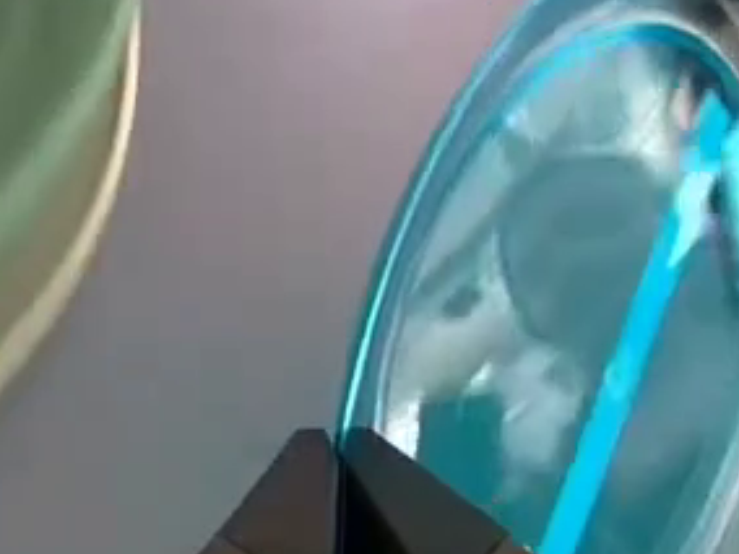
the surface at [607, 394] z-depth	15.9 cm
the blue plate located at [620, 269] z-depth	16.3 cm
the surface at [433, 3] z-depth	27.3 cm
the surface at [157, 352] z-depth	16.5 cm
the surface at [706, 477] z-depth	17.1 cm
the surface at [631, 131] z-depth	16.5 cm
